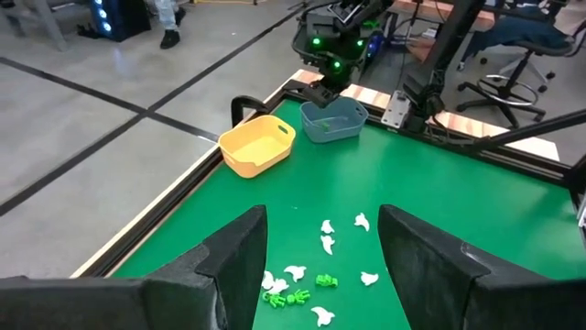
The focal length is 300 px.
- How far up or down in the gripper frame must the TCP shift to be aligned with the white ghost at pixel (326, 315) (inches)? Reply in plain English.
- In the end effector frame, the vertical misalignment between the approach axis and the white ghost at pixel (326, 315) is 11.9 inches down.
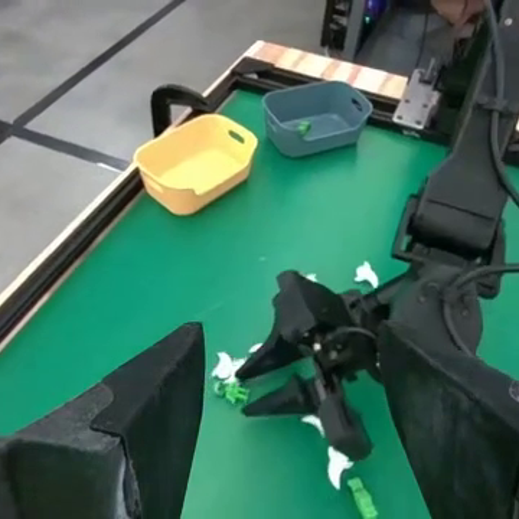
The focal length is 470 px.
- How far up or down in the gripper frame must the TCP shift to be aligned with the small green skeleton at pixel (362, 496) (inches)? Reply in plain English.
- In the end effector frame, the vertical misalignment between the approach axis and the small green skeleton at pixel (362, 496) is 10.9 inches down.
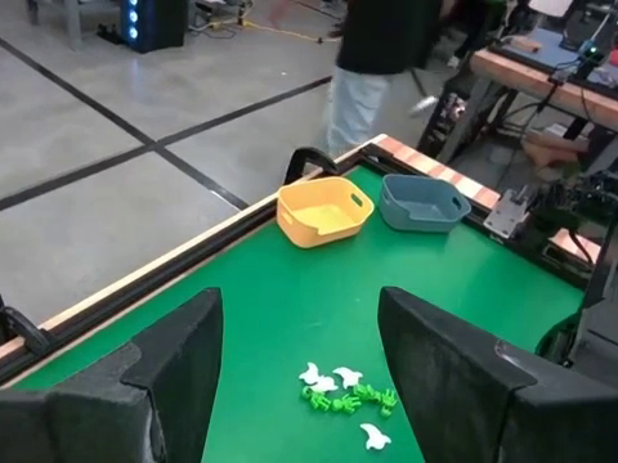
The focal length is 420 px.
- How far up or down in the gripper frame must the TCP shift to be aligned with the white ghost at pixel (377, 439) (inches)? Reply in plain English.
- In the end effector frame, the vertical misalignment between the approach axis and the white ghost at pixel (377, 439) is 12.8 inches down.
